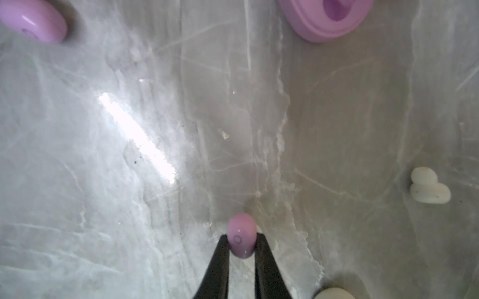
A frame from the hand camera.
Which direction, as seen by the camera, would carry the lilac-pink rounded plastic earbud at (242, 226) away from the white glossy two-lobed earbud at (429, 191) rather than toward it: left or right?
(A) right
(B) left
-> B
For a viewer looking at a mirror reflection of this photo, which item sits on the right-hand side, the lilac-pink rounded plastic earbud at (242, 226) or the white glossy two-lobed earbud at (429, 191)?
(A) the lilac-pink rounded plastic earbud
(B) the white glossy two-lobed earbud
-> A
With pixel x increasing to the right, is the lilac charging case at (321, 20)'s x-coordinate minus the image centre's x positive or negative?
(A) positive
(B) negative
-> A
